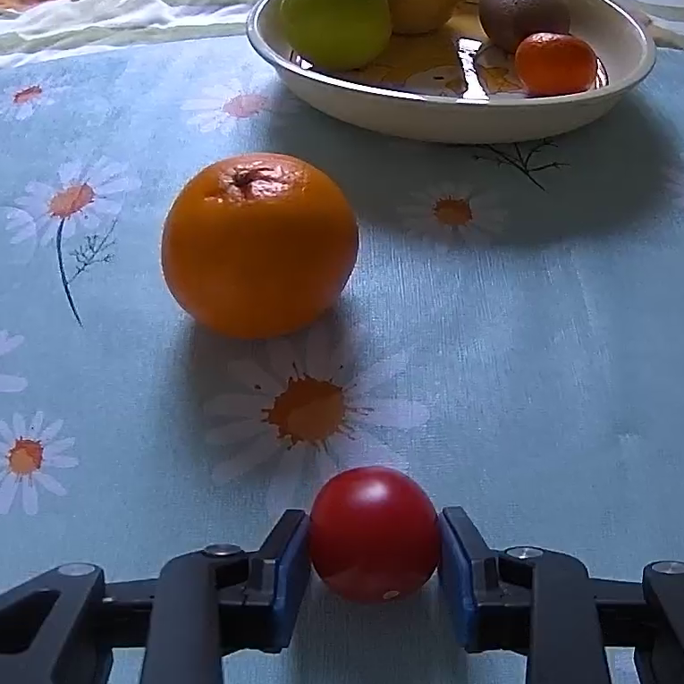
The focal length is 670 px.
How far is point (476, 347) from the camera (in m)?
0.207
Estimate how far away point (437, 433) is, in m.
0.188
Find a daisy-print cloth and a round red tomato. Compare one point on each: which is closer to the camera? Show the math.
Daisy-print cloth: pixel (566, 329), depth ≈ 21.1 cm
Round red tomato: pixel (374, 532), depth ≈ 13.7 cm
Depths: 13.7 < 21.1
Closer: round red tomato
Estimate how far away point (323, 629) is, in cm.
15.3
